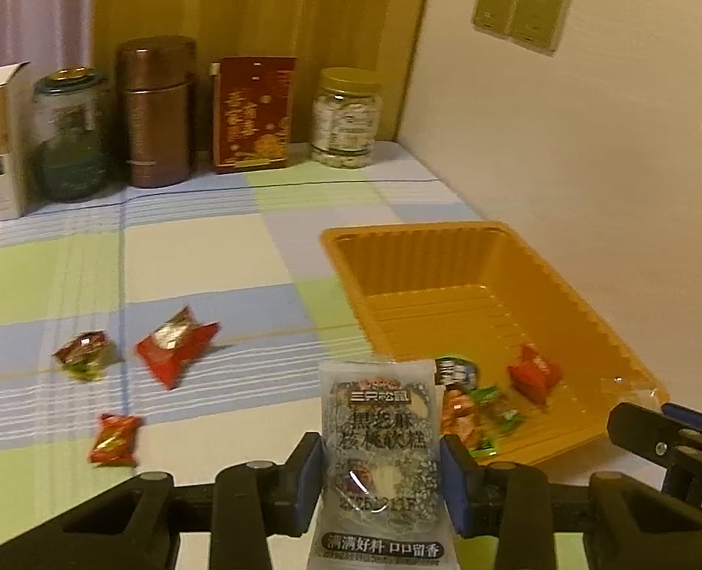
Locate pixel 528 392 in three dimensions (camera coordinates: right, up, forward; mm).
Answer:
(149, -89, 384)

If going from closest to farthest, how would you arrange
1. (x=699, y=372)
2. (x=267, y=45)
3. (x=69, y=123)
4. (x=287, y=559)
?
1. (x=287, y=559)
2. (x=699, y=372)
3. (x=69, y=123)
4. (x=267, y=45)

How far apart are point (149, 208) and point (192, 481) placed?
0.390m

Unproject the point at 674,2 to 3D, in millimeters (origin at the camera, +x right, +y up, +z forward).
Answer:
(296, 278, 327)

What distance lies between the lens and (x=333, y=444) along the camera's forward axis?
0.145 meters

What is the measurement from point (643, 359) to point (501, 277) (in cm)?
17.6

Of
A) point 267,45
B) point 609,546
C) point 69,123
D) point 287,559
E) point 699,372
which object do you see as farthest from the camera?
point 267,45

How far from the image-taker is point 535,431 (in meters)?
0.367

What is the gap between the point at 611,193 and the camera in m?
0.452

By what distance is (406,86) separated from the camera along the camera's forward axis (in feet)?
2.600

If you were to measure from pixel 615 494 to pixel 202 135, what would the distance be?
0.713 meters

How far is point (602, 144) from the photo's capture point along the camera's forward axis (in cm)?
45.1

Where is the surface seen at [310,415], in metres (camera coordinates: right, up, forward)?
(-0.032, -0.098, 0.359)

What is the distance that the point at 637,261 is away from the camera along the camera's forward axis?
0.431m

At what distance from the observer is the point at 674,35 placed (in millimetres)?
339

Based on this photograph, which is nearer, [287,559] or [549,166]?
[287,559]

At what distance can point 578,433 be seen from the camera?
28.6 cm

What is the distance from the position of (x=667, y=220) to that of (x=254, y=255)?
16.72 inches

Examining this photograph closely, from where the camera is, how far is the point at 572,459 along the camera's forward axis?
13.58 inches

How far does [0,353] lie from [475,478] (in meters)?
0.432

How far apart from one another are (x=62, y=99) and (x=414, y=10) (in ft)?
1.782

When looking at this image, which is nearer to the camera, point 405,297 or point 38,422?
point 38,422

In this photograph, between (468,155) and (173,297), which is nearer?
(173,297)
